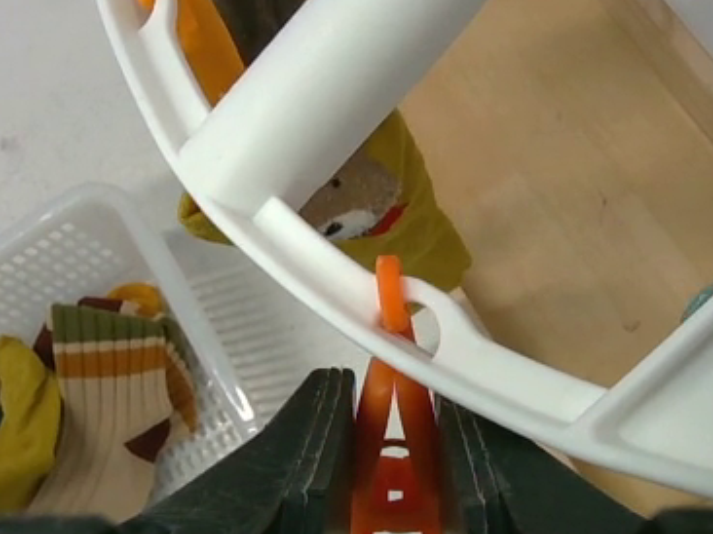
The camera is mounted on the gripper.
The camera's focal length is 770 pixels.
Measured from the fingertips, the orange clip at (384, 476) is 2.6 centimeters away.
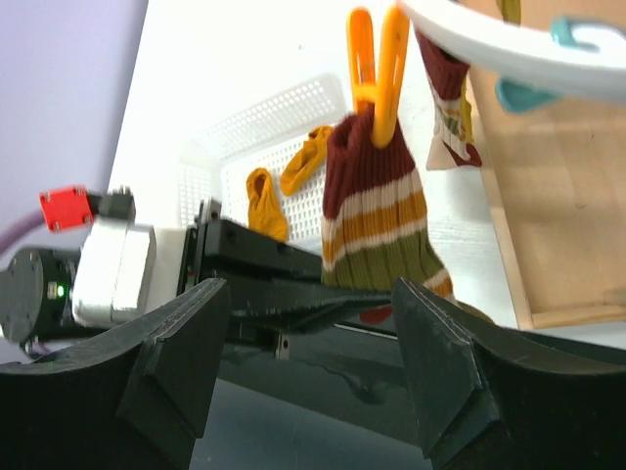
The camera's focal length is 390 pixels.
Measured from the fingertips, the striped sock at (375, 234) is 7.1 centimeters away.
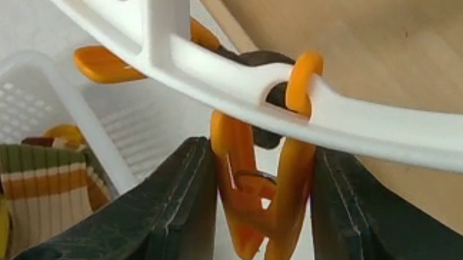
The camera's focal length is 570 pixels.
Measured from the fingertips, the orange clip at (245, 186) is 1.3 centimeters away.
